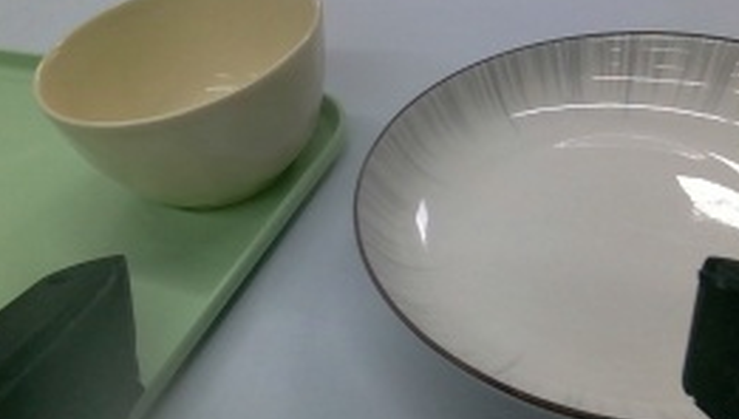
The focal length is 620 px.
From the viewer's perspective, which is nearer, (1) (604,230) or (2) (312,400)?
(2) (312,400)

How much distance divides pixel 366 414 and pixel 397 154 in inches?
3.88

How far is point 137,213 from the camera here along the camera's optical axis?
27.3 centimetres

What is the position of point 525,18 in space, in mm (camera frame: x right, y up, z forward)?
(86, 105, 348)

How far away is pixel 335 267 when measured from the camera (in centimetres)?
23.6

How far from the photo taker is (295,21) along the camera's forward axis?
28.0cm

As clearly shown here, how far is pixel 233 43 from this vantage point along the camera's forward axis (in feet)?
1.006

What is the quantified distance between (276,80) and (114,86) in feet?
0.341

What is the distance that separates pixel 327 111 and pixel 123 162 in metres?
0.105

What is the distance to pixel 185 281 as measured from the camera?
23.6 centimetres

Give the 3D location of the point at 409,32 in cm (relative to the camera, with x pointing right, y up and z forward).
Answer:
(2.3, 10.1, 35.8)

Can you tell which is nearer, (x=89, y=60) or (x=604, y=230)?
(x=604, y=230)

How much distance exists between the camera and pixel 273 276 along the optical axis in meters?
0.237

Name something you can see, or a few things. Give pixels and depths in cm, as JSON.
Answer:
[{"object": "white plate", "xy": [663, 222], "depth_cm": 22.0}, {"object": "cream bowl", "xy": [188, 83], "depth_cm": 31.2}]

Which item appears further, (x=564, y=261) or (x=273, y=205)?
(x=273, y=205)

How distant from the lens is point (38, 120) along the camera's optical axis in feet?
1.145

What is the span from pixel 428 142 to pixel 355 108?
0.242 ft

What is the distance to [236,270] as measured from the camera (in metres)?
0.224
